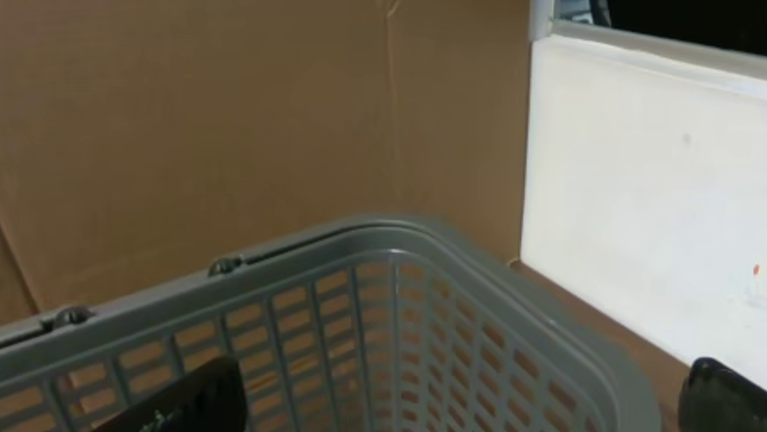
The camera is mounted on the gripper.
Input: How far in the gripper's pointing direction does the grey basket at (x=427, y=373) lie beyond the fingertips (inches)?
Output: around 11.8 in
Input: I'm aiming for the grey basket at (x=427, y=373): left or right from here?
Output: left
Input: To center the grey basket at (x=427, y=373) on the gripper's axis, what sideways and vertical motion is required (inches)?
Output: left 1.1 in, down 11.3 in
